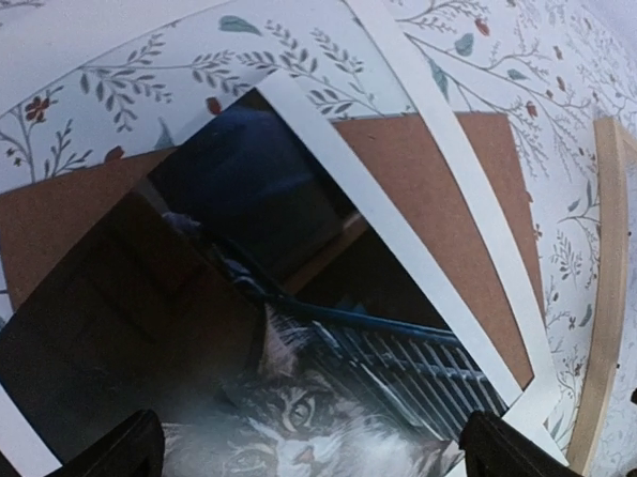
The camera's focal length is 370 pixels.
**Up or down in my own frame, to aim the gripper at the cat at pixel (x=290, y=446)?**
down

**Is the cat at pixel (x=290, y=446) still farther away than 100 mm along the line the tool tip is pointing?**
no

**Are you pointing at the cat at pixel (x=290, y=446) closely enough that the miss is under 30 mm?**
no

